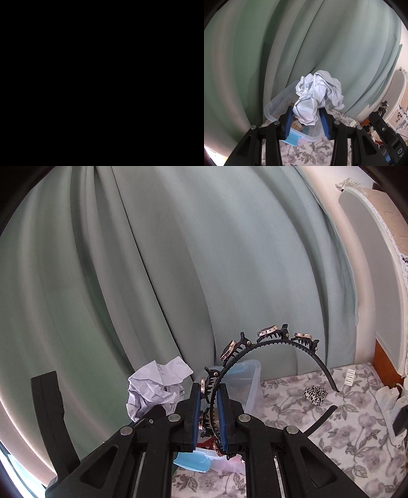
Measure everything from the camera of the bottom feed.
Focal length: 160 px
Looking through the camera, the floral cloth seen at x=320, y=431 is about 28 cm away.
Measured from the camera, the leopard-print scrunchie seen at x=315, y=395 is 37 cm away.
Seen from the camera, the spot at x=114, y=340 lies at a depth of 37 cm.
The real-world distance between the floral cloth seen at x=320, y=431 and the leopard-print scrunchie seen at x=315, y=395 is approximately 13 cm.
The spot at x=277, y=267 is at a depth of 33 cm.
From the look of it, the spot at x=207, y=223 is 31 cm from the camera.
The 3D distance between the spot at x=114, y=340 and the spot at x=129, y=346 comes to 5 cm.
